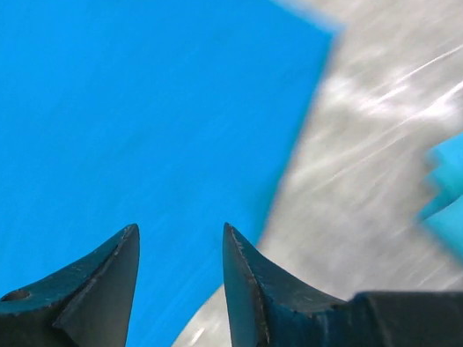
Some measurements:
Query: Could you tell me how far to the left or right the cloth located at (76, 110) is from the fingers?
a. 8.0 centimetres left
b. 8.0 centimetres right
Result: a
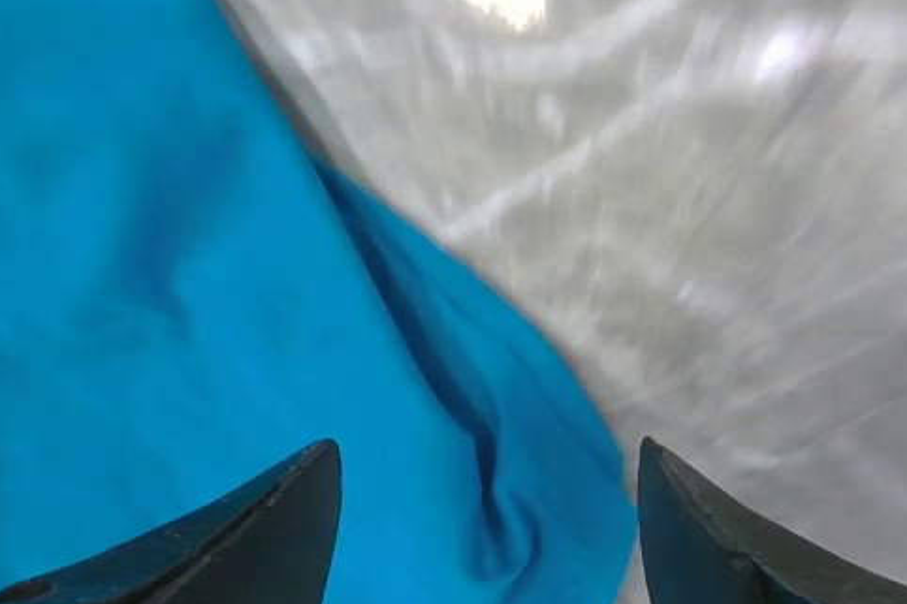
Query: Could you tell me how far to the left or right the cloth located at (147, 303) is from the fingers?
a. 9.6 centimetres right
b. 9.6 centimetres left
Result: b
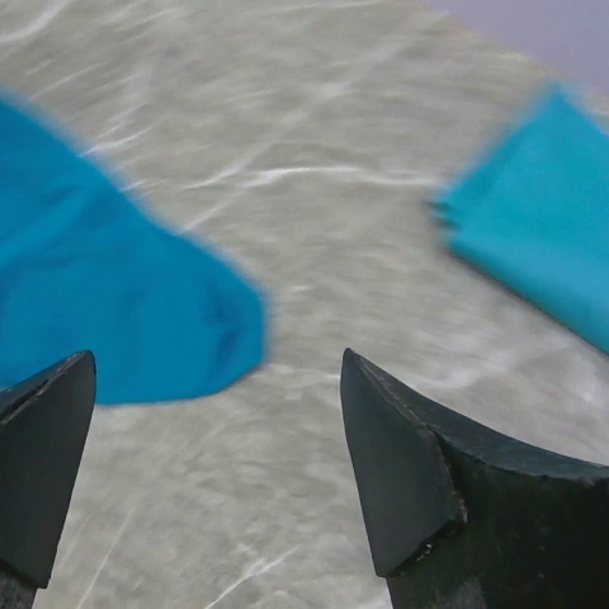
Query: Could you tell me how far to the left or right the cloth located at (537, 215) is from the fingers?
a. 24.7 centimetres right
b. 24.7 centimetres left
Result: a
